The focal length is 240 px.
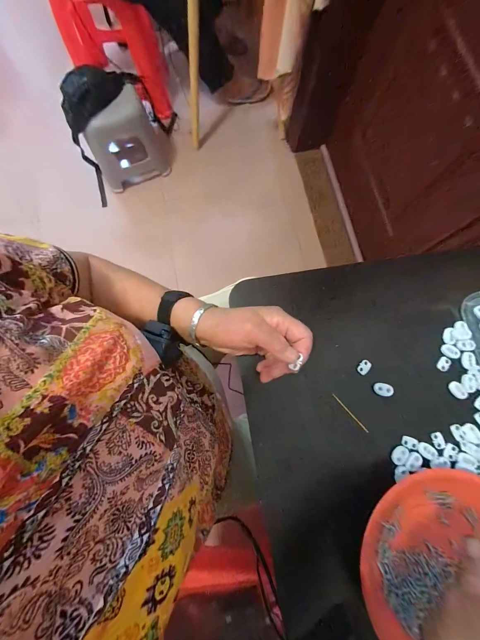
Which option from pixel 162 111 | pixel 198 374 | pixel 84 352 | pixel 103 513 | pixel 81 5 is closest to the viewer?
pixel 103 513

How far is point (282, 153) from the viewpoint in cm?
126.3

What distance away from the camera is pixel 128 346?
0.712 ft

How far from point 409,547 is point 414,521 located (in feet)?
0.085

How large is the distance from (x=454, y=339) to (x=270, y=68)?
1.163m

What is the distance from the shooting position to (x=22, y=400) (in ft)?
0.519

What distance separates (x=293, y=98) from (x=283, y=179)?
0.315 metres

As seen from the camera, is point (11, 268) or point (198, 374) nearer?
point (11, 268)

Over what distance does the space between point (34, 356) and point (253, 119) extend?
1564 mm

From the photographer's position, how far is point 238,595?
1.552 feet

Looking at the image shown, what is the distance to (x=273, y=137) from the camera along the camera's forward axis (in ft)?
4.110

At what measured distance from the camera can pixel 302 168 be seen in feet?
4.067

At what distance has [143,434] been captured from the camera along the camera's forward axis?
197 millimetres

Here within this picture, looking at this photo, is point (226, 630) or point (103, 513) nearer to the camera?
point (103, 513)

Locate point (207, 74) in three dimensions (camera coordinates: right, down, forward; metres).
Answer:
(-0.162, -1.208, 1.183)

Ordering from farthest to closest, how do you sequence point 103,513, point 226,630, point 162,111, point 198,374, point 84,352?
point 162,111
point 226,630
point 198,374
point 84,352
point 103,513

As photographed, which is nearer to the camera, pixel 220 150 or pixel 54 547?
pixel 54 547

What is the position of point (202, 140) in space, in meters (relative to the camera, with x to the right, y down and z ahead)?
(-0.198, -0.959, 1.283)

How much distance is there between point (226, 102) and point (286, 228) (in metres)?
0.774

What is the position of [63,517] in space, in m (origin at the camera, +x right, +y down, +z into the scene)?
(-0.106, 0.118, 0.144)

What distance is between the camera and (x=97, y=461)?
0.169m

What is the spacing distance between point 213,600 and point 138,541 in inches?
20.38

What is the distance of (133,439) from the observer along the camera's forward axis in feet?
0.625
